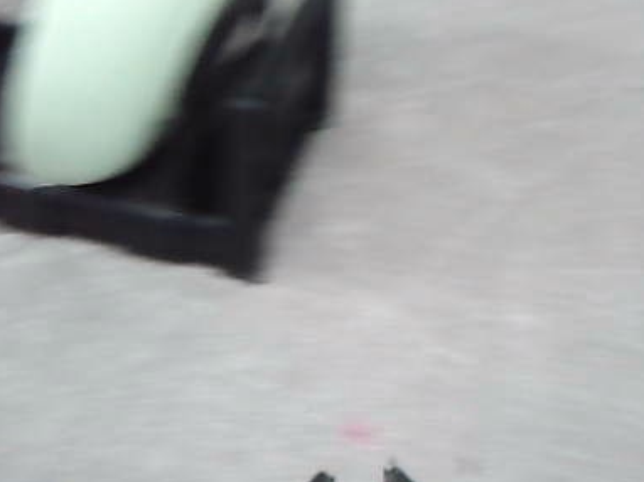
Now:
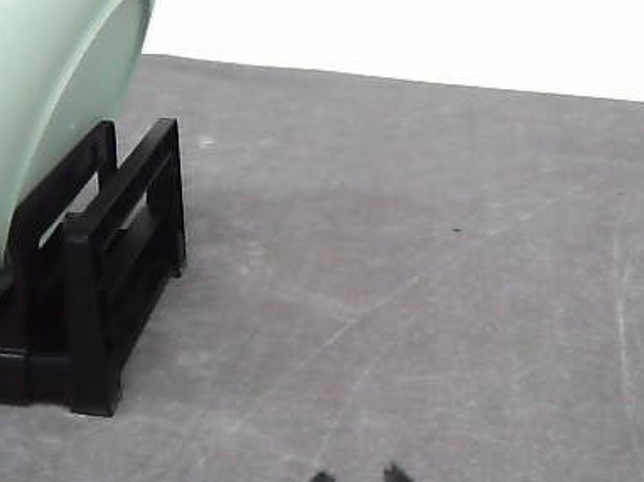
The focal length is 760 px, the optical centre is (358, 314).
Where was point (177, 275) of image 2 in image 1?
[325, 127]
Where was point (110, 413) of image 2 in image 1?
[259, 282]
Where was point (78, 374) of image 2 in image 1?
[229, 241]
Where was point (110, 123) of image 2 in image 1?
out of view
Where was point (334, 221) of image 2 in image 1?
[498, 70]
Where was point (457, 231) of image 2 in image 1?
[640, 92]
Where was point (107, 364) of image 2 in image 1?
[258, 234]
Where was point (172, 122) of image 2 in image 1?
out of view
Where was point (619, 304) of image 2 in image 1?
out of view
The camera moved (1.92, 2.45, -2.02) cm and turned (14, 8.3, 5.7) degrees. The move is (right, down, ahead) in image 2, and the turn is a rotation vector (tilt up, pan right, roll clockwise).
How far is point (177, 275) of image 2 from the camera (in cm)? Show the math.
In image 1: (325, 127)
Lens distortion: small
Corrected for the turn = (325, 127) rotated by (-14, -8.3, -5.7) degrees = (206, 324)
Parallax in y = 324 - 275 = 49 px
Pixels from centre = 324 - 314 = 10 px
Depth = (focal length * move down - pixels from centre * move ahead) / parallax = (760 * 2.45 - 10 * (-2.02)) / 49 = (1862 - (-20.2)) / 49 = 1882.2 / 49 = 38.4 cm
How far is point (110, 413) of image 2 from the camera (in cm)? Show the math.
In image 1: (259, 282)
Lens distortion: small
Corrected for the turn = (259, 282) rotated by (-14, -8.3, -5.7) degrees = (147, 488)
Parallax in y = 488 - 413 = 75 px
Pixels from centre = 488 - 314 = 174 px
Depth = (focal length * move down - pixels from centre * move ahead) / parallax = (760 * 2.45 - 174 * (-2.02)) / 75 = (1862 - (-351.48)) / 75 = 2213.48 / 75 = 29.5 cm
